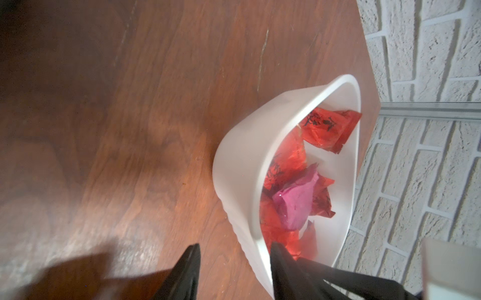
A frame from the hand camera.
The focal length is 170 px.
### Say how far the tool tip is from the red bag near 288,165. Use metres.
0.096

